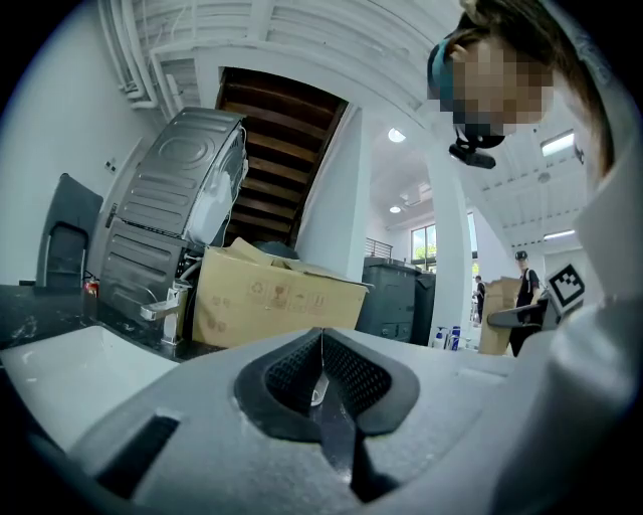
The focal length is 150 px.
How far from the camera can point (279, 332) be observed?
1.335ft

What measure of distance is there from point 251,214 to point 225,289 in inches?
78.54

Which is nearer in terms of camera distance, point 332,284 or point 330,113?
point 332,284

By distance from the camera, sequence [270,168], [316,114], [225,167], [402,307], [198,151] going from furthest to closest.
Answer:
[270,168] → [316,114] → [402,307] → [225,167] → [198,151]

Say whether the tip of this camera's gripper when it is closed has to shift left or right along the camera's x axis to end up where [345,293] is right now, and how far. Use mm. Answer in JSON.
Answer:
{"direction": "right", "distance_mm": 65}

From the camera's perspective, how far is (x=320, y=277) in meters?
0.443

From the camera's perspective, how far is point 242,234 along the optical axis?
2265 mm

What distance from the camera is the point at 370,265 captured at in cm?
99.8

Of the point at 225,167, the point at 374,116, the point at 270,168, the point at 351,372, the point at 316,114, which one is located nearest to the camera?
the point at 351,372

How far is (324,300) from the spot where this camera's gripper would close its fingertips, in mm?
348

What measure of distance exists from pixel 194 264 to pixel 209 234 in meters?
0.192

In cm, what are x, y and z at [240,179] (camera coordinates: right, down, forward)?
(-67.4, -61.3, 110.1)

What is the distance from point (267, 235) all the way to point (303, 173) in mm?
1160

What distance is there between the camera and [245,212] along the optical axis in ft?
6.742

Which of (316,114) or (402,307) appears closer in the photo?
(402,307)

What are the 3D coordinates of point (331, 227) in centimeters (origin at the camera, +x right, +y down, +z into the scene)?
(6.8, -19.4, 113.3)

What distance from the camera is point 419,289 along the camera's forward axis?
127.5cm

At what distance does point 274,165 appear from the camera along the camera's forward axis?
5.298 feet

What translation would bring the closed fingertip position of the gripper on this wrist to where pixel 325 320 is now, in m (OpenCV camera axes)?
(0.001, 0.155, 0.339)

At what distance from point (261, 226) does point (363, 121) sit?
183.7 cm

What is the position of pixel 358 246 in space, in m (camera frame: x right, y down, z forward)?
(0.194, -0.035, 0.804)

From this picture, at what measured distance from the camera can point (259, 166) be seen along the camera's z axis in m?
1.560

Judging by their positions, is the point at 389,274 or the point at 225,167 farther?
the point at 389,274

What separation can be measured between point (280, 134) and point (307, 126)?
0.306 metres

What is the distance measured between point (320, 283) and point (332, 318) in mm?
124

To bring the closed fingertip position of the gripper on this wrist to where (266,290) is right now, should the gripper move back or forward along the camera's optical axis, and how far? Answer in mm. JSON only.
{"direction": "forward", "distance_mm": 290}

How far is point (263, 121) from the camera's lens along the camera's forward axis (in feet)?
3.967
